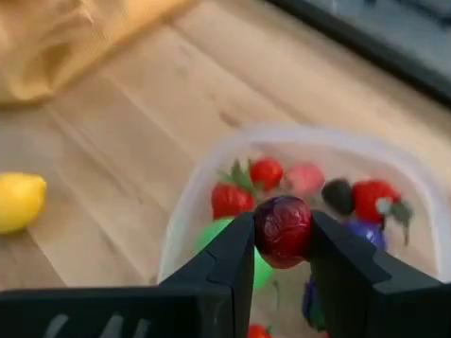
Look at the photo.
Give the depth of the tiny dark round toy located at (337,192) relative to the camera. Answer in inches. Approx. 8.7 inches.
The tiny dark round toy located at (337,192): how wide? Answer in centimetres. Approx. 2.0 centimetres.
